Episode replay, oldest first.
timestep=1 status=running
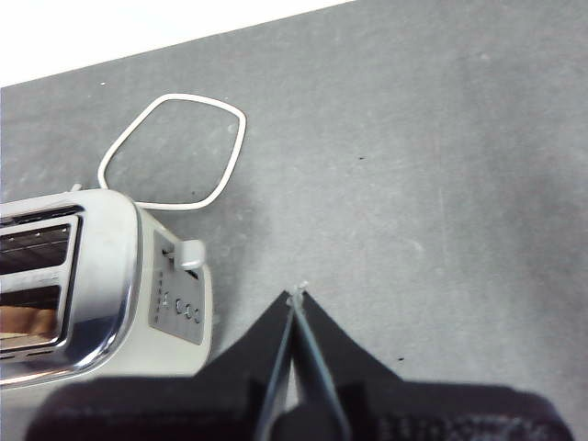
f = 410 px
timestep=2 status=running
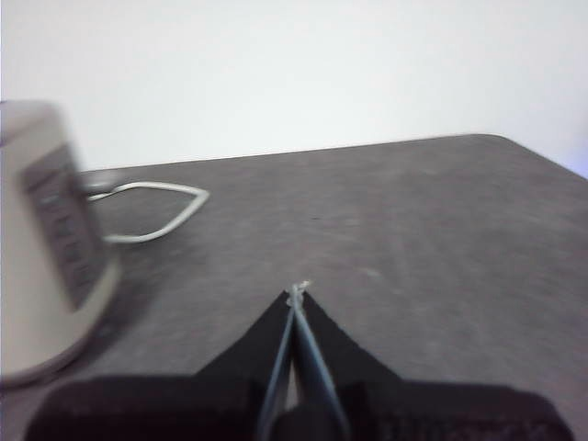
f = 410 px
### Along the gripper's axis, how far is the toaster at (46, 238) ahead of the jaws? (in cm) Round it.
14 cm

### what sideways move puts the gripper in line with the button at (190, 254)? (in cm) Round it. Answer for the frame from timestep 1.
9 cm left

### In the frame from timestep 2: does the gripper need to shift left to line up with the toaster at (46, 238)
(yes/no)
yes

